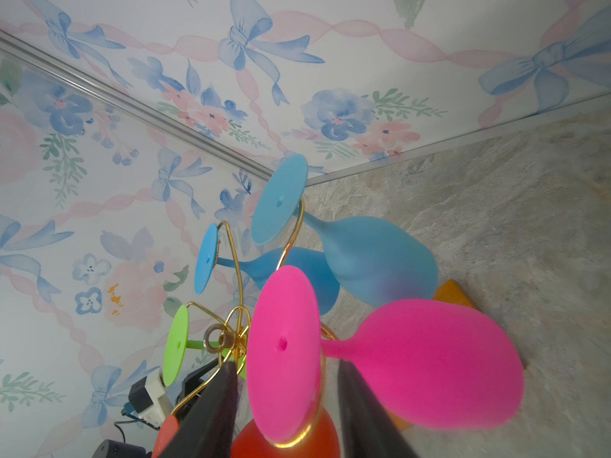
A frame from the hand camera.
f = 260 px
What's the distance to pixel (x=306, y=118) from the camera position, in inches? Depth: 21.9 in.
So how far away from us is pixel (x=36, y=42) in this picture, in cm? About 50.6 cm.
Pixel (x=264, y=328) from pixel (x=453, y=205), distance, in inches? Somewhere around 16.0 in.
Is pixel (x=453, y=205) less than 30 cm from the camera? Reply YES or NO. NO
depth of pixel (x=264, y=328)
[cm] About 14.7 cm from the camera.
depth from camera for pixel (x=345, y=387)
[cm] Its depth is about 9.0 cm.
